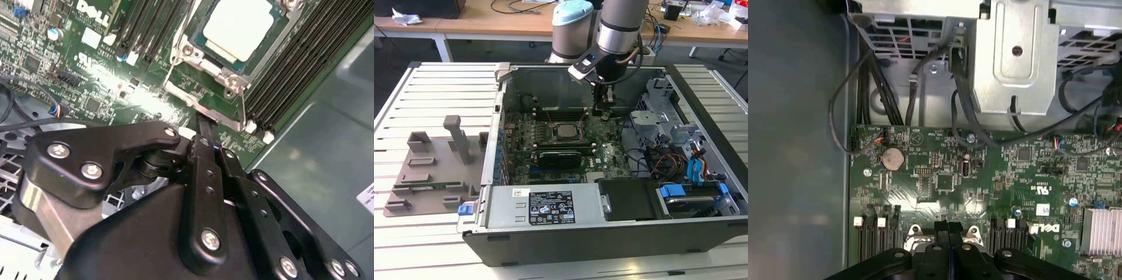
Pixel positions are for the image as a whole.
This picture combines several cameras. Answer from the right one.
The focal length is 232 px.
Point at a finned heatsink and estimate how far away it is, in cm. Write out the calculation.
Position in the image: (1102, 231)
Edges: (1101, 209), (1101, 255)
Size in the image = 255 - 209 = 46 px
Real size ~ 4.5 cm
Depth = focal length * real size / size in the image = 232 * 4.5 / 46 = 22.7 cm
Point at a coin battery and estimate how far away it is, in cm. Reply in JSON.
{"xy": [892, 156], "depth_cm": 21.1}
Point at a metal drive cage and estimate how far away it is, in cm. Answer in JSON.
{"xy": [1016, 58], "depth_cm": 13.3}
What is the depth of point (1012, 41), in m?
0.132
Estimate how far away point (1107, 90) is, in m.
0.172
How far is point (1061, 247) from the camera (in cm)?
22.9
